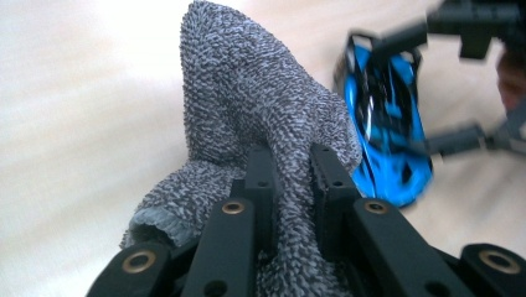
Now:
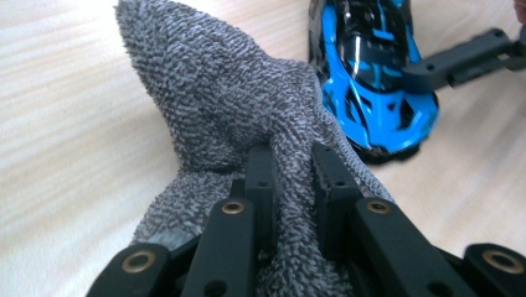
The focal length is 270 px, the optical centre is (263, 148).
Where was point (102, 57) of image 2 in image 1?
[168, 104]
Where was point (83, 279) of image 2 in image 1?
hidden
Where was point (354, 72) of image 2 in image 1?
[366, 134]
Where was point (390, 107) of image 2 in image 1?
[393, 166]
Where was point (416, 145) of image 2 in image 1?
[413, 200]
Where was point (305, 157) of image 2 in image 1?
moved
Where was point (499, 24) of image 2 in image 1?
[495, 94]
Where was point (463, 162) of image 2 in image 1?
[452, 216]
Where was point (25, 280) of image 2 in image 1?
hidden
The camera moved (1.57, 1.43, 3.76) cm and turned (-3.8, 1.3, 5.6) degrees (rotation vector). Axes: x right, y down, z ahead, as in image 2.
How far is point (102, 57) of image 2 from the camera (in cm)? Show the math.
Match in image 1: (168, 104)
Lens distortion: small
With the camera's turn undone = (168, 104) rotated by (3.8, -1.3, -5.6) degrees = (155, 95)
Shift in x = 155 - 102 = 53 px
Pixels from centre = 155 - 263 = -108 px
Depth = (focal length × move right - pixels from centre × move ahead) / shift = (270 × 1.57 - (-108) × 3.76) / 53 = (423.9 - (-406.08)) / 53 = 829.98 / 53 = 15.7 cm
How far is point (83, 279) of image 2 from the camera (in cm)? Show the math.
Match in image 1: hidden, so can't triangulate
Estimated depth ≈ 10.2 cm
